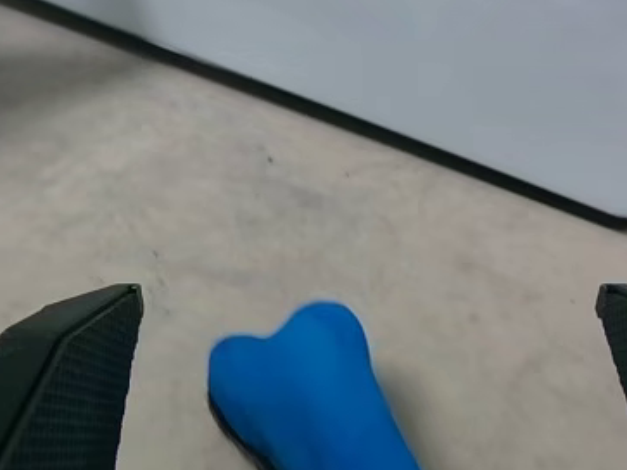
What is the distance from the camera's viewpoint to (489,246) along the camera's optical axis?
0.204 m

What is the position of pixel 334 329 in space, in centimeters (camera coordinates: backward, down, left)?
(-14.8, 2.0, -0.4)

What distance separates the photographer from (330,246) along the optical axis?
196 millimetres

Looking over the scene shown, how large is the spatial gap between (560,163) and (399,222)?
2.08 inches

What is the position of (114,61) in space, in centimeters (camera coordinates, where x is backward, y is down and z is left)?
(-25.1, -6.5, 7.4)

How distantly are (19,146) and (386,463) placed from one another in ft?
0.499

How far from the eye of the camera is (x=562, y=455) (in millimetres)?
155

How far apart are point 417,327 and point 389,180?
0.194 ft

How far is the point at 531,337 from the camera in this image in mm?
180

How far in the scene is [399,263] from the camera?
0.194 meters

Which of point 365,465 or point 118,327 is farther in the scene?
point 365,465

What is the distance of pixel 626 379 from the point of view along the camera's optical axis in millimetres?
97

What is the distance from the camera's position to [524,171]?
217mm

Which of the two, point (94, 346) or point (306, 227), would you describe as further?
point (306, 227)

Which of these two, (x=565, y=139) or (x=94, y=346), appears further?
(x=565, y=139)

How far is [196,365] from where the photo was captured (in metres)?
0.161

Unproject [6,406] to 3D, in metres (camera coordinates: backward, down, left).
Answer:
(-0.065, 0.017, 0.030)

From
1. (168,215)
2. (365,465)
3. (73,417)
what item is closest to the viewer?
(73,417)

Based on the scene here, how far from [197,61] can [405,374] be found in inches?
5.76

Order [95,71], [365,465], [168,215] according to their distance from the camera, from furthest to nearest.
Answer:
[95,71] → [168,215] → [365,465]

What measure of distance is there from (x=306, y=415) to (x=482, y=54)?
123 millimetres

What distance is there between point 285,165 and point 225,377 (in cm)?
9.0

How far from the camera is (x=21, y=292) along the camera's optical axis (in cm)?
17.0
